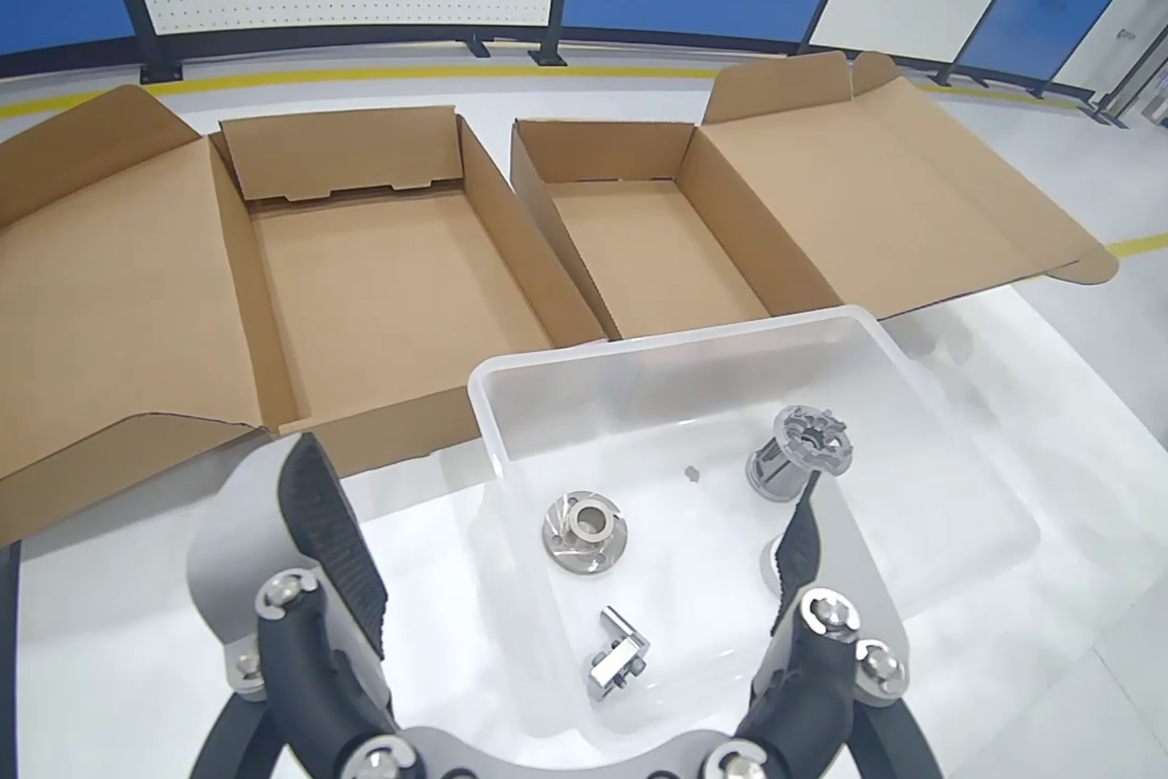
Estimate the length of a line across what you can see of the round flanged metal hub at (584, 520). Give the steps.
Real span ~ 5.4 cm
Edges: (584, 491), (584, 575)
Span in the image = 575 - 491 = 84 px
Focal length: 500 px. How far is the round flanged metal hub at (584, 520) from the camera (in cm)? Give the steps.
Depth = focal length * real span / span in the image = 500 * 5.4 / 84 = 32.1 cm
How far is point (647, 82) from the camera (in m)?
1.932
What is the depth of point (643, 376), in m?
0.331
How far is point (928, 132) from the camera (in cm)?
50.1
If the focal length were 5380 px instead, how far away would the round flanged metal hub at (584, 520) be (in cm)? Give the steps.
Depth = focal length * real span / span in the image = 5380 * 5.4 / 84 = 345.9 cm
